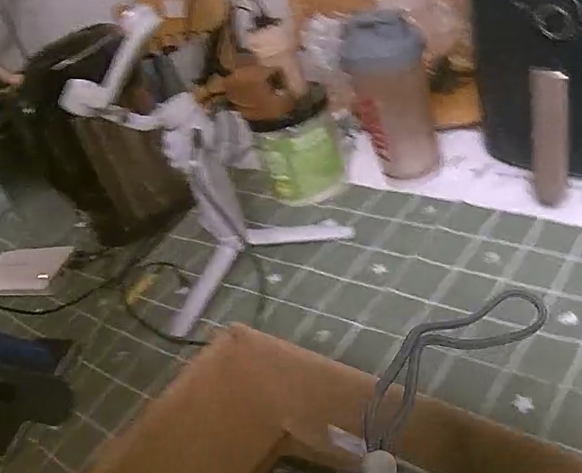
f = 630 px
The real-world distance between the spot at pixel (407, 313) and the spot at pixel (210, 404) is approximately 25.7 cm.
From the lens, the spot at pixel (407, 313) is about 55.1 cm away.
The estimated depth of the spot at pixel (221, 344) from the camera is 34.4 cm.
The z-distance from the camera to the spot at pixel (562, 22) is 52.1 cm.
